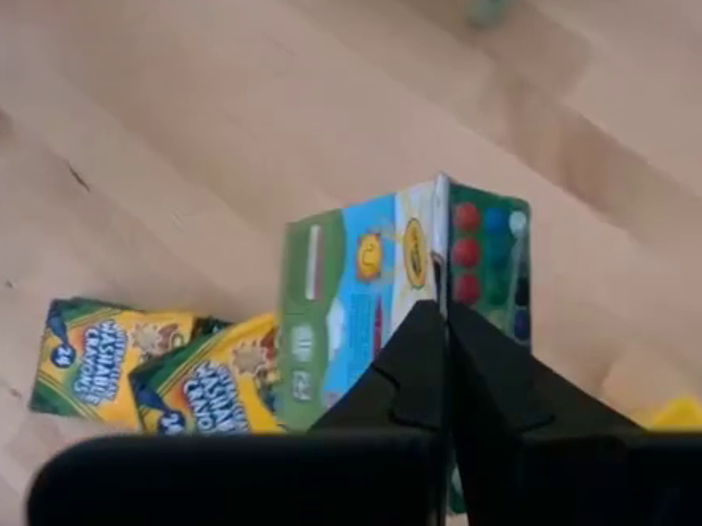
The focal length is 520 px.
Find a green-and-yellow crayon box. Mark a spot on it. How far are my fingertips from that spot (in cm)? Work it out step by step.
Where the fingertips would meet: pixel (448, 325), depth ≈ 10.9 cm
Green-and-yellow crayon box: pixel (105, 337), depth ≈ 32.4 cm
Forward = object depth - fingertip depth = 32.4 - 10.9 = 21.5 cm
Right of the fingertips ≈ -19.6 cm
Down from the fingertips ≈ 4.5 cm
Total distance = √(forward² + right² + down²) = √(21.5² + (-19.6)² + 4.5²) = 29.4 cm
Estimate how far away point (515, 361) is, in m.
0.076
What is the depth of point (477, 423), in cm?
7.5
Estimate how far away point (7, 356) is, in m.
0.356
